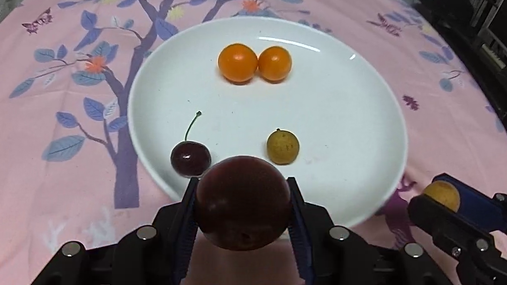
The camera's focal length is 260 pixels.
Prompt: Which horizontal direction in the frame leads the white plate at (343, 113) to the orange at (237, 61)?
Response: Left

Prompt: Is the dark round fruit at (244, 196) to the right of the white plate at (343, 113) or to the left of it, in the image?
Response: Left

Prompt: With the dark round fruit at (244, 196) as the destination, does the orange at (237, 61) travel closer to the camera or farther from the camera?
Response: Closer

